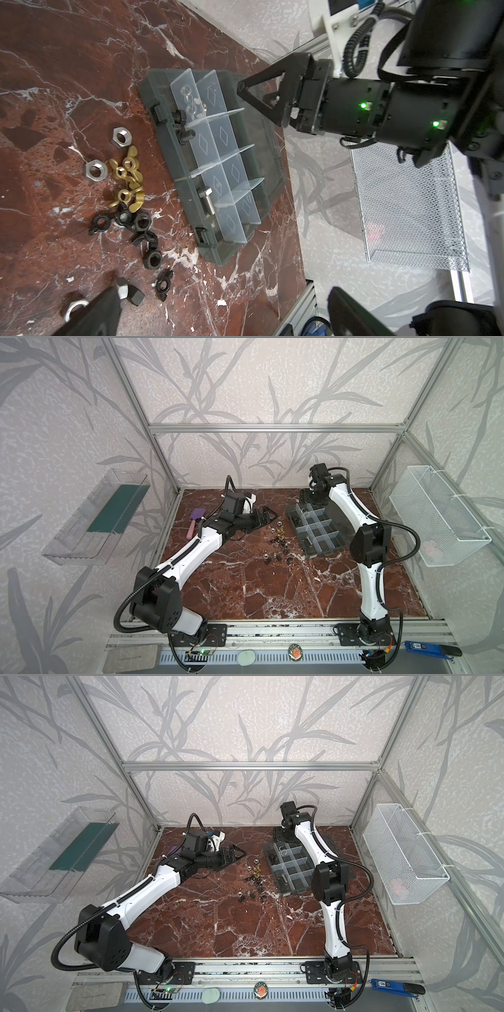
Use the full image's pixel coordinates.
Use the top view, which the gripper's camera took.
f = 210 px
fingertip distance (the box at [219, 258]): 9.7 in.
